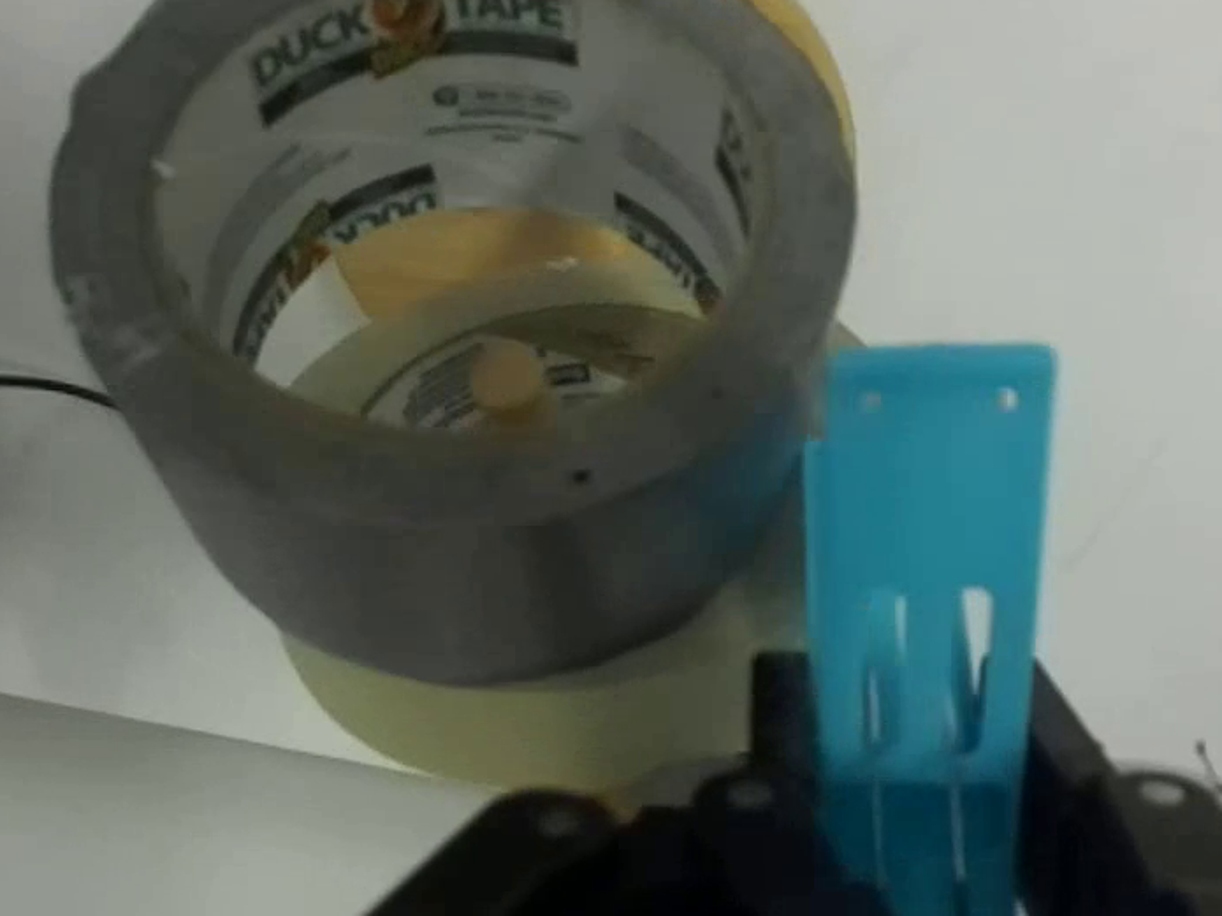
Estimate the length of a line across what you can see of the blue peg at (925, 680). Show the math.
Physical size: about 2.4 cm
Edges: (813, 674), (1031, 686)
Size in pixels = sqrt((1031 - 813)^2 + (686 - 674)^2) = 218 px
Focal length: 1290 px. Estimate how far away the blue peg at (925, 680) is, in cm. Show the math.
Distance = focal length * physical size / size in pixels = 1290 * 2.4 / 218 = 14.2 cm
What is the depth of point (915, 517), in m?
0.137
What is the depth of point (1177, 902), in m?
0.103
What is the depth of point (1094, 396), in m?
0.463
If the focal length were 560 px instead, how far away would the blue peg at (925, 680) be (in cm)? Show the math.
Distance = focal length * physical size / size in pixels = 560 * 2.4 / 218 = 6.2 cm
